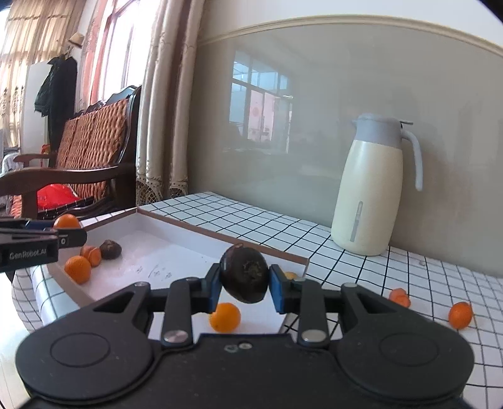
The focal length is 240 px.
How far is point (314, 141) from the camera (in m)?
0.561
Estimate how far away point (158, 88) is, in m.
0.659
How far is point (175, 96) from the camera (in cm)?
69.3
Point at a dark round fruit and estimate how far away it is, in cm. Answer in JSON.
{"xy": [244, 274], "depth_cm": 12.9}
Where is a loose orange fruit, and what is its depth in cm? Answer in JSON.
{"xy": [225, 317], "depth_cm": 22.5}
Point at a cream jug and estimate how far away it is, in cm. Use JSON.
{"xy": [368, 201], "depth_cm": 40.0}
